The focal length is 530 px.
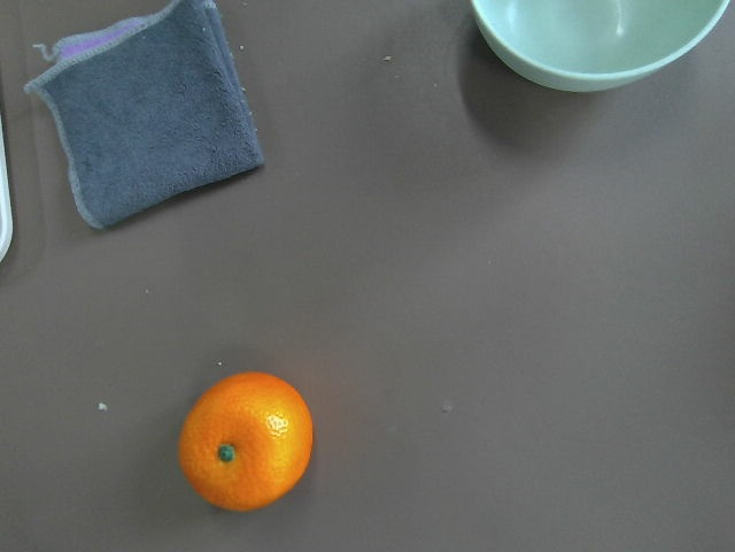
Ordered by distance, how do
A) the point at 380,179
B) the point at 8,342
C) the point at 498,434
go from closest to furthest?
1. the point at 498,434
2. the point at 380,179
3. the point at 8,342

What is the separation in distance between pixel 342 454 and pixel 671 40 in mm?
292

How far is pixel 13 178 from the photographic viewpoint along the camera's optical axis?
0.368 m

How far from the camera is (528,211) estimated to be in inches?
12.50

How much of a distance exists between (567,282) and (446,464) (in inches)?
5.04

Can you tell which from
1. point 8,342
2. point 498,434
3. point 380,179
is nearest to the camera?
point 498,434

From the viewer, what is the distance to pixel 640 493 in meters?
0.296

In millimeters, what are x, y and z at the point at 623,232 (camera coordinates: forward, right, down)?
(309, 148, -24)

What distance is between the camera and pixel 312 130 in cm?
34.1

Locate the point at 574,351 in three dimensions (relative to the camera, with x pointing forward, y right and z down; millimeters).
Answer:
(307, 119, 45)

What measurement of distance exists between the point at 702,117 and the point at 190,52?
316 mm

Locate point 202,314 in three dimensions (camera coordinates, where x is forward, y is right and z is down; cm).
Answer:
(34.0, -10.6, 2.6)

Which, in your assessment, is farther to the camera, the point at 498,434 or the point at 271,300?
the point at 271,300

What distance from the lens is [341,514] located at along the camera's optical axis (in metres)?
0.317

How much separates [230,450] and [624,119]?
0.291 metres

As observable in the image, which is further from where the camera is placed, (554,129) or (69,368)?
(69,368)

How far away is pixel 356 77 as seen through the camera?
0.340 m

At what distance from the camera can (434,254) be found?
32.3 centimetres

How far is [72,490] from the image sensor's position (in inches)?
13.46

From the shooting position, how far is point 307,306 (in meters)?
0.331

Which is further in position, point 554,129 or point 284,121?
point 284,121

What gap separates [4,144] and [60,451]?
0.215m

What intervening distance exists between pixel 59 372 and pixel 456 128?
0.303 meters
